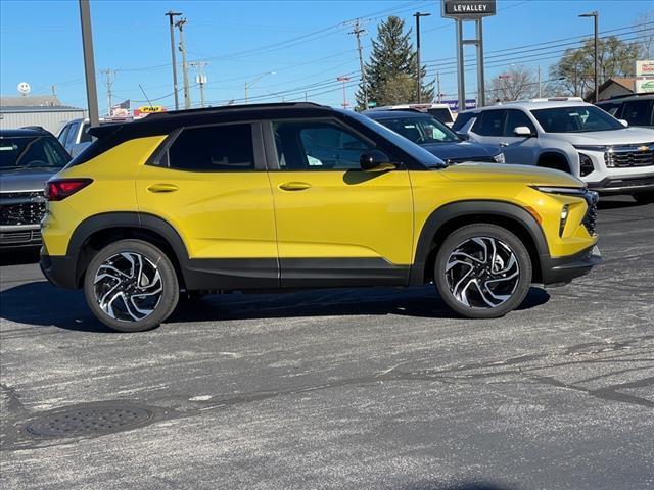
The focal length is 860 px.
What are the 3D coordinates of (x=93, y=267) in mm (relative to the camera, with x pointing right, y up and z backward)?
(-1961, -193, -7250)

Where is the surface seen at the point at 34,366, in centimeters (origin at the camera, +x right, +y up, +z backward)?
(-218, -91, -643)

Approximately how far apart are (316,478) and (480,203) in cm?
337

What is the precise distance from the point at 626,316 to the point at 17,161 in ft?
31.9

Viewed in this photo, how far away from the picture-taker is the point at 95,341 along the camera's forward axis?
23.4ft

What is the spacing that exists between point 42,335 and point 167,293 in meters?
1.21

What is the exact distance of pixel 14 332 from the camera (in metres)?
7.63

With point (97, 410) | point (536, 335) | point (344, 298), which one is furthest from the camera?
point (344, 298)

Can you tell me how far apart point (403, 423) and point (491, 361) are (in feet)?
4.11

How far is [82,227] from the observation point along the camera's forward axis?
23.7 feet

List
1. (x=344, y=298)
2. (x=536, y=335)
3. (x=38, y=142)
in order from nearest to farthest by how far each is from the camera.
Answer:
(x=536, y=335)
(x=344, y=298)
(x=38, y=142)

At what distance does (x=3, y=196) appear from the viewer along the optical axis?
11.7 meters

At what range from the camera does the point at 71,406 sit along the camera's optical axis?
5422 millimetres

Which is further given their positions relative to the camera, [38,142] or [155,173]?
[38,142]

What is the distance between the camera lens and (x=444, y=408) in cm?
491

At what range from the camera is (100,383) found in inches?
232

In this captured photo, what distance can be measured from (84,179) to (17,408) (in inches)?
95.5

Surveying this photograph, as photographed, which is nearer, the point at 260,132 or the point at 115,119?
the point at 260,132

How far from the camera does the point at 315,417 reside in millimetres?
4926

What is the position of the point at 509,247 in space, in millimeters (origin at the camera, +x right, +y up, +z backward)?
(1447, -20, -6848)

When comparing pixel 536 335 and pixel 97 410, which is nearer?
pixel 97 410

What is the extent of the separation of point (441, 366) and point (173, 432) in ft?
6.12

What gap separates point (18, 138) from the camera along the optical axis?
538 inches
